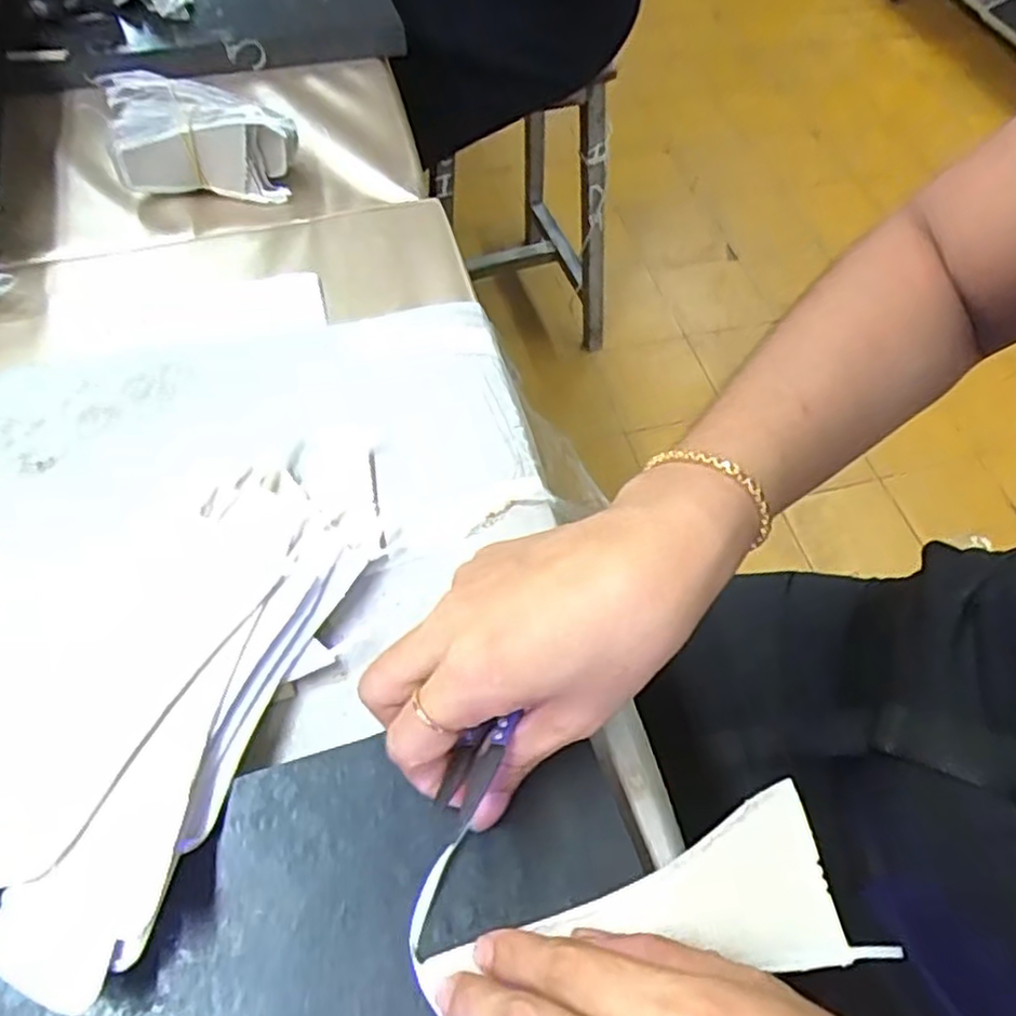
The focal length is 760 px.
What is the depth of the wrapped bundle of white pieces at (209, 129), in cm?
50.3
